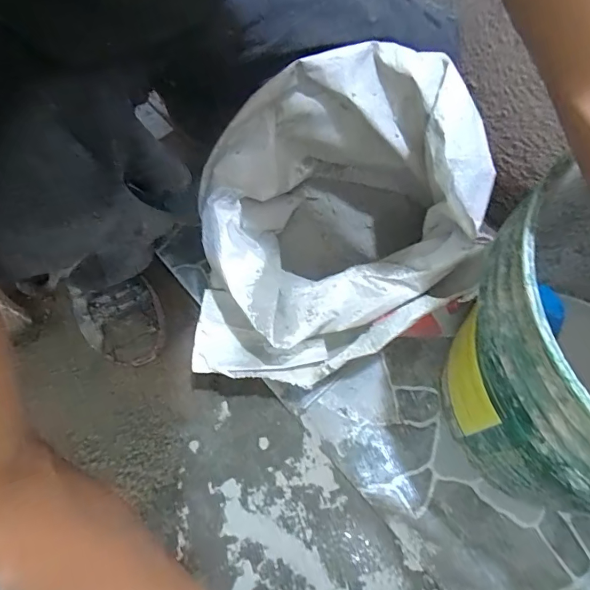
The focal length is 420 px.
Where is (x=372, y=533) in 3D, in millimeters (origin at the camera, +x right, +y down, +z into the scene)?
(91, 282, 502)

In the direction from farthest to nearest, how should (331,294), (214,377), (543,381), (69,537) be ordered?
1. (214,377)
2. (331,294)
3. (69,537)
4. (543,381)

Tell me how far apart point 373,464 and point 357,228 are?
33.0 cm

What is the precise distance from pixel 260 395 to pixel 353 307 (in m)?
0.217

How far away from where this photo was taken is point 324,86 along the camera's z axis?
0.456 m

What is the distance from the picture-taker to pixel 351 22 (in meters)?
0.448

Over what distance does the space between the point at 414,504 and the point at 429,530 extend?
3.0cm

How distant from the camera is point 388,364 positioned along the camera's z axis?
579 millimetres

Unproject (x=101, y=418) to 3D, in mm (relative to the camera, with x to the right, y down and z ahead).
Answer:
(-264, 168, 578)

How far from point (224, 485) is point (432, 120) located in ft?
1.585

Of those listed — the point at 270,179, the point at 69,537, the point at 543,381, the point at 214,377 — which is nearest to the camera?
the point at 543,381

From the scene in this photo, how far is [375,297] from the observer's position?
0.431m

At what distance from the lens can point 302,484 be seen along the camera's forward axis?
53.1 cm

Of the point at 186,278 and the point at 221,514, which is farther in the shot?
the point at 186,278

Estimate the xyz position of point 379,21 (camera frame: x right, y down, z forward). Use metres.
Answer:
(0.089, -0.289, 0.449)

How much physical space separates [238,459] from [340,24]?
1.709ft

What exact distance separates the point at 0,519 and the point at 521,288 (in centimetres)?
36.4

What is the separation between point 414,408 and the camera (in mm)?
554

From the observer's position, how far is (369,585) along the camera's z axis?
0.481 meters

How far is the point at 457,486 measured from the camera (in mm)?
510

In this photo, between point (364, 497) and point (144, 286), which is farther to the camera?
point (144, 286)

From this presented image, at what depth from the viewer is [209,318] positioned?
0.528 metres

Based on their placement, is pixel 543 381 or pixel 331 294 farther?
pixel 331 294
